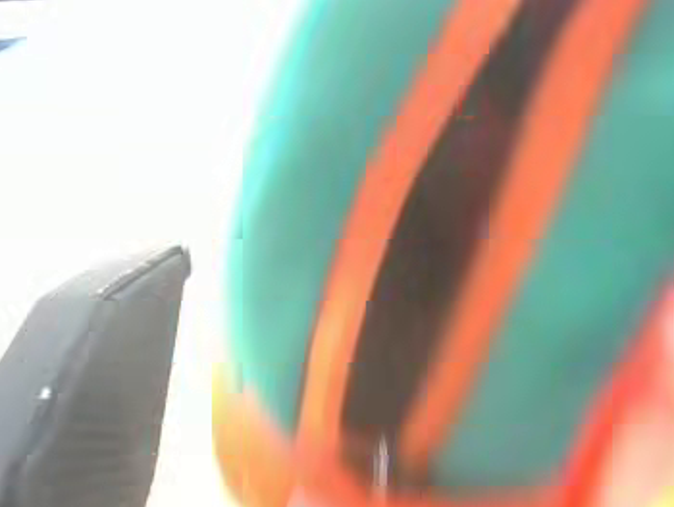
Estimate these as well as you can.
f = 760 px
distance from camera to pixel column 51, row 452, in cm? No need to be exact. 7 cm
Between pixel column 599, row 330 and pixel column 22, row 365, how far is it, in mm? 74 mm
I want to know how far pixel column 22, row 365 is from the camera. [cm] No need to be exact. 7 cm
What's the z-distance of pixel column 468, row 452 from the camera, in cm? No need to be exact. 12 cm
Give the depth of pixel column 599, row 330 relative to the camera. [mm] 106 mm
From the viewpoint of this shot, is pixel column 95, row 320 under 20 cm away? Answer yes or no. Yes
